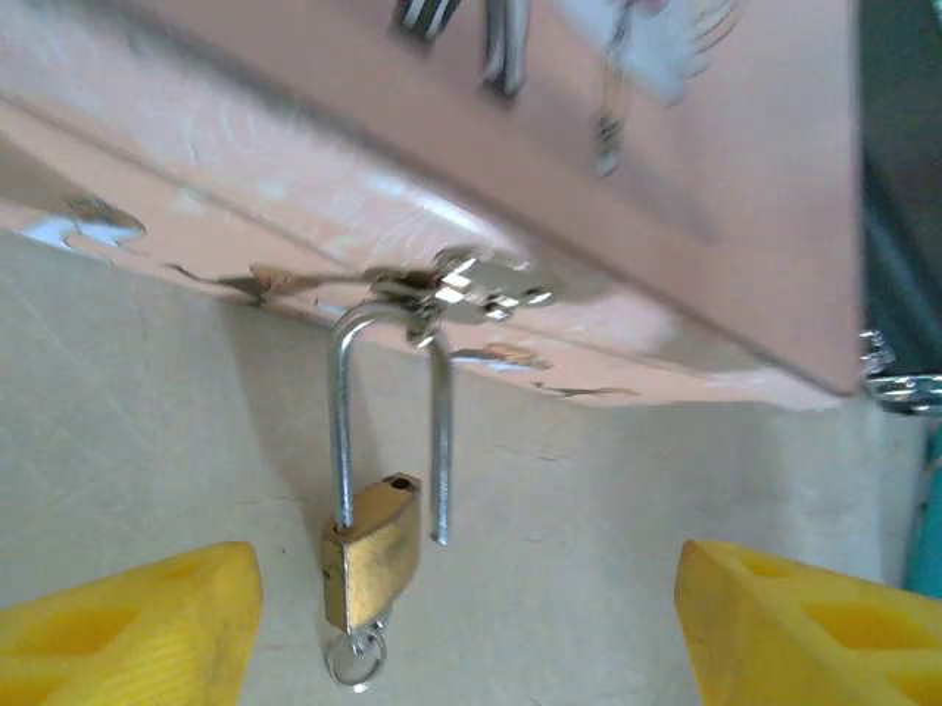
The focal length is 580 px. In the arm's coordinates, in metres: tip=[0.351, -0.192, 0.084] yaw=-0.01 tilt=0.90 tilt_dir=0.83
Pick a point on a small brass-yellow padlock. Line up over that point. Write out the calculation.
Small brass-yellow padlock: at (368, 556)
Where the gripper would land: (338, 543)
Error right in the image ≈ 0.007 m
Error up in the image ≈ -0.003 m
Image right, in the arm's axes = (cos(yaw), sin(yaw)) = (cos(-0.01), sin(-0.01)) = (1.000, -0.010)
Image up, in the arm's axes = (-sin(yaw), cos(yaw)) = (0.010, 1.000)
Move = error right · image right + error up · image up = 0.007 · (1.000, -0.010) + (-0.003) · (0.010, 1.000) = (0.007, -0.003) m
Goal = tip + move = (0.351, -0.192) + (0.007, -0.003) = (0.358, -0.195) m
Distance to move = √(0.007² + (-0.003)²) = 0.008 m
Lined up to begin with (within 0.02 m)? 0.008 < 0.02, so yes
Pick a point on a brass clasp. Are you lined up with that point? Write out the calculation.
Brass clasp: at (479, 287)
Where the gripper would land: (338, 543)
Error right in the image ≈ 0.000 m
Error up in the image ≈ 0.047 m
Image right, in the arm's axes = (cos(yaw), sin(yaw)) = (cos(-0.01), sin(-0.01)) = (1.000, -0.010)
Image up, in the arm's axes = (-sin(yaw), cos(yaw)) = (0.010, 1.000)
Move = error right · image right + error up · image up = 0.000 · (1.000, -0.010) + 0.047 · (0.010, 1.000) = (0.000, 0.047) m
Goal = tip + move = (0.351, -0.192) + (0.000, 0.047) = (0.351, -0.145) m
Distance to move = √(0.000² + 0.047²) = 0.047 m
Lined up (within 0.02 m)? 0.047 ≥ 0.02, so no
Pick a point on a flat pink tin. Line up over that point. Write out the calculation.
Flat pink tin: at (295, 161)
Where the gripper would land: (338, 543)
Error right in the image ≈ -0.037 m
Error up in the image ≈ 0.056 m
Image right, in the arm's axes = (cos(yaw), sin(yaw)) = (cos(-0.01), sin(-0.01)) = (1.000, -0.010)
Image up, in the arm's axes = (-sin(yaw), cos(yaw)) = (0.010, 1.000)
Move = error right · image right + error up · image up = -0.037 · (1.000, -0.010) + 0.056 · (0.010, 1.000) = (-0.036, 0.056) m
Goal = tip + move = (0.351, -0.192) + (-0.036, 0.056) = (0.315, -0.136) m
Distance to move = √((-0.036)² + 0.056²) = 0.067 m
Lined up to begin with (within 0.02 m)? 0.067 ≥ 0.02, so no
